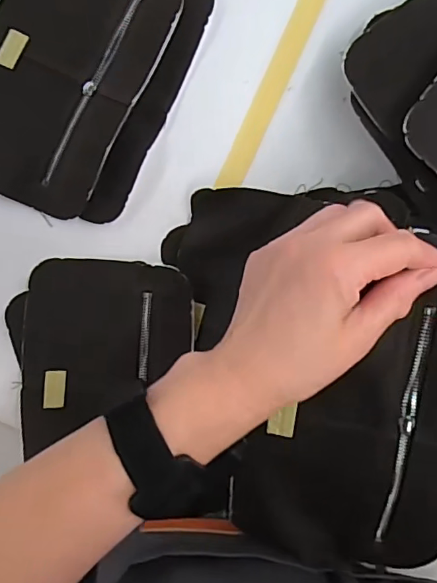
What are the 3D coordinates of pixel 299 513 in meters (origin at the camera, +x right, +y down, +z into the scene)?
(0.050, 0.137, 0.325)

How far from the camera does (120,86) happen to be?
0.352 m

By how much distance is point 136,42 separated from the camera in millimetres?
352

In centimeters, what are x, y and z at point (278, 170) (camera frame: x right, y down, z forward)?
(4.3, -8.9, 36.3)

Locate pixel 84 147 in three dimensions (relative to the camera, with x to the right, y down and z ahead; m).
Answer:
(-0.097, -0.105, 0.355)

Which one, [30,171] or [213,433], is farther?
[30,171]

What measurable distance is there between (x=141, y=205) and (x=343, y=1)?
0.670ft

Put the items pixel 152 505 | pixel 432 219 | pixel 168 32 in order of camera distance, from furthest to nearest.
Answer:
pixel 168 32 > pixel 432 219 > pixel 152 505

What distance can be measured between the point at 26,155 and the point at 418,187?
0.273m

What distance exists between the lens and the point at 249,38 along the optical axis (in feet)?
1.163

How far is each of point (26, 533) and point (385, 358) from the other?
19.9 centimetres

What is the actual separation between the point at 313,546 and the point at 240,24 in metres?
0.356

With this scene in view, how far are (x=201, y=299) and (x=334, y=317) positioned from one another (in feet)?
0.436

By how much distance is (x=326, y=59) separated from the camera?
0.354 m

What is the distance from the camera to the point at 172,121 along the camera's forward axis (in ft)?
1.186

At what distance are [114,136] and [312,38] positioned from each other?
0.521 feet

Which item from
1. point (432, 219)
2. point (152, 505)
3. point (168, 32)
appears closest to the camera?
point (152, 505)

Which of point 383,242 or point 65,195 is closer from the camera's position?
point 383,242

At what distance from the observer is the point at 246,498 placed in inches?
12.65

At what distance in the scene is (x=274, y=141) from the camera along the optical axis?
1.187 ft

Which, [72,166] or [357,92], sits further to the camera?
[72,166]

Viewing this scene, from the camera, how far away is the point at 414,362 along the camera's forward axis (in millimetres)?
283

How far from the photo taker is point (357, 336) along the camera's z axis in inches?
9.82
